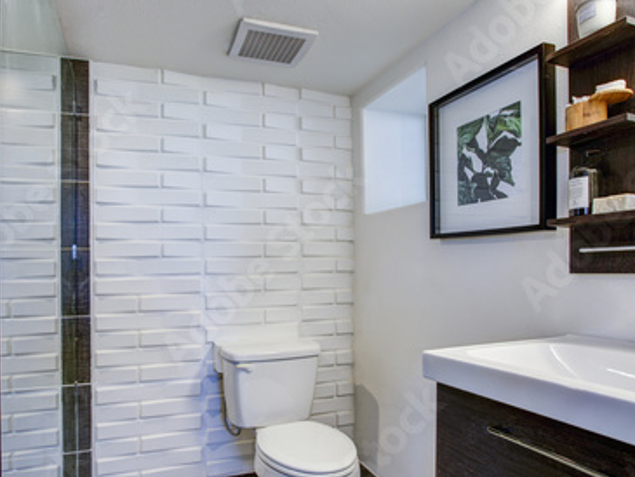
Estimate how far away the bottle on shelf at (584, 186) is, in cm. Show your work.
Endpoints: (585, 150), (582, 215)
Real size: about 17.3 cm
Size in pixels = sqrt((585 - 582)^2 + (215 - 150)^2) = 65 px
Focal length: about 440 px
Distance from the camera = focal length * real size / size in pixels = 440 * 17.3 / 65 = 117.1 cm
